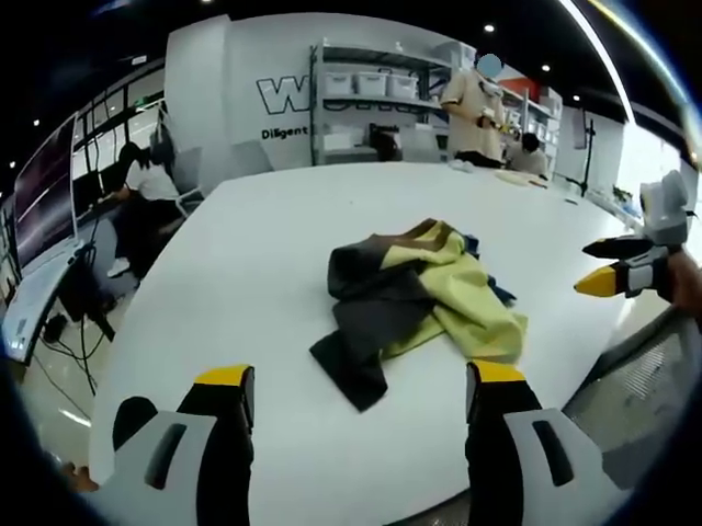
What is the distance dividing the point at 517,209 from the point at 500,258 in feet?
1.269

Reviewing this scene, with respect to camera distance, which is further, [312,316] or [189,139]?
[189,139]

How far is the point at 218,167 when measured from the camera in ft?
5.038

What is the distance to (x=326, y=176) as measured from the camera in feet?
2.768

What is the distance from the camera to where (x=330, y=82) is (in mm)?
1666

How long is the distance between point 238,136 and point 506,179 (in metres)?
2.520

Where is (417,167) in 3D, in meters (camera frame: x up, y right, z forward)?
(0.478, 0.304, 1.061)

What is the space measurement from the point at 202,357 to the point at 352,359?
17.1 centimetres

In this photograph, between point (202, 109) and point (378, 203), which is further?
point (202, 109)

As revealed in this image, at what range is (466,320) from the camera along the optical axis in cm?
22.9

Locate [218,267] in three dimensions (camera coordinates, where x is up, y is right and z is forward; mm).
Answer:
(-8, -233, 347)

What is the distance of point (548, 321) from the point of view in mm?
235

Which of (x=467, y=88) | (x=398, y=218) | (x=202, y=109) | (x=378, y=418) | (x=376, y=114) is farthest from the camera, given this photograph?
(x=376, y=114)

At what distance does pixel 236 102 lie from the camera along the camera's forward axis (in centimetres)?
182.1

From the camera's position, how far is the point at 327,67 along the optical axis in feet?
6.302

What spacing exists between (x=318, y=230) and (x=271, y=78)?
8.405 feet

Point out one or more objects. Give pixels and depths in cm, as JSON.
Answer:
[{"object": "white table", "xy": [252, 263], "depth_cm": 35.7}, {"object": "person", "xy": [475, 110], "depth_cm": 109.3}]

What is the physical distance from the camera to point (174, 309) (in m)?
0.259
